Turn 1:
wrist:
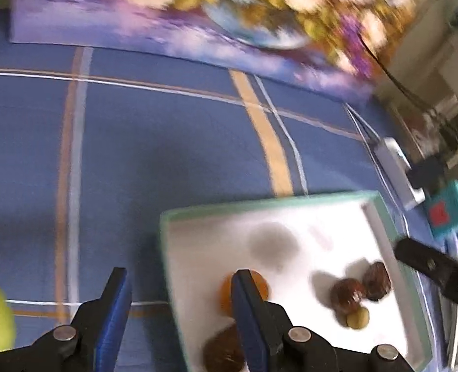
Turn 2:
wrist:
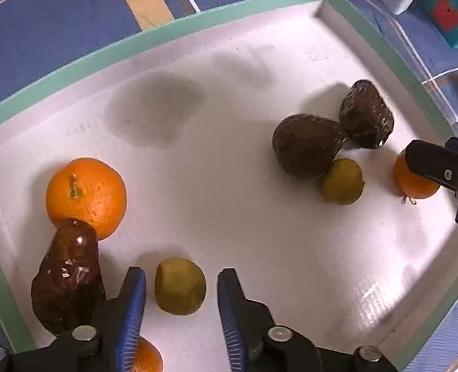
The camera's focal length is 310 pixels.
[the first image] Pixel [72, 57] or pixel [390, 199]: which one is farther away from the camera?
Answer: pixel [390, 199]
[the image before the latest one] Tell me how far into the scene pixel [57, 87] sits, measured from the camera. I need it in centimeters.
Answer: 25.4
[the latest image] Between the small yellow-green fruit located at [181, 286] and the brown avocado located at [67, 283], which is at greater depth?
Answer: small yellow-green fruit
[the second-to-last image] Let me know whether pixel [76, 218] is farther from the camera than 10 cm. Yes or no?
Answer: yes
